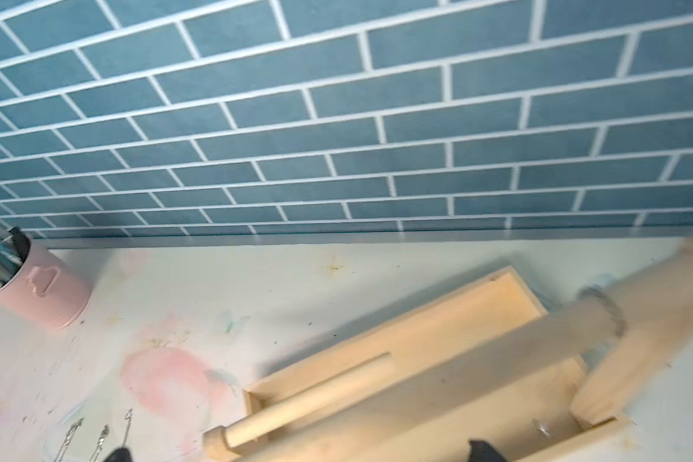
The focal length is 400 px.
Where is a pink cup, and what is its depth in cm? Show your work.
Location: (45, 292)
Edges: (15, 275), (71, 322)
Size in pixels = √((71 - 15)² + (322 - 275)²) = 73 px
True size ≈ 10.8 cm
Distance = focal length × true size / size in pixels = 400 × 10.8 / 73 = 59.2 cm
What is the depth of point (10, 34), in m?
0.402
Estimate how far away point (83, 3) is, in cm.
35.7
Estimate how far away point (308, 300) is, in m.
0.502
